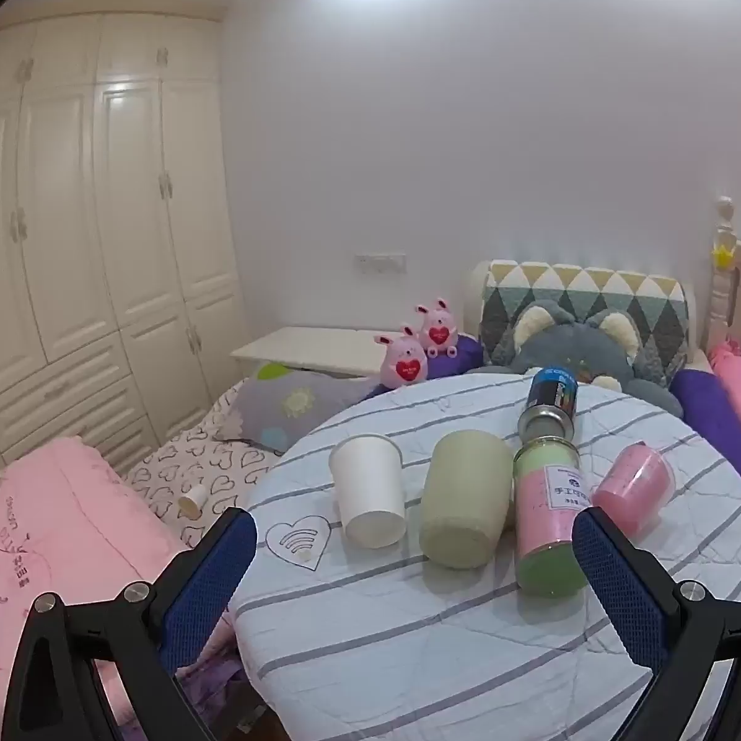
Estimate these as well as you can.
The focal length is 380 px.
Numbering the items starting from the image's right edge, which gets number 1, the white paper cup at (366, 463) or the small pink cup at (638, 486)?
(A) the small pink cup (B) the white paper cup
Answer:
A
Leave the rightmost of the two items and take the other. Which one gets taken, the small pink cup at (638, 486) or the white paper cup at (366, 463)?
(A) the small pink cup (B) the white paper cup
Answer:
B
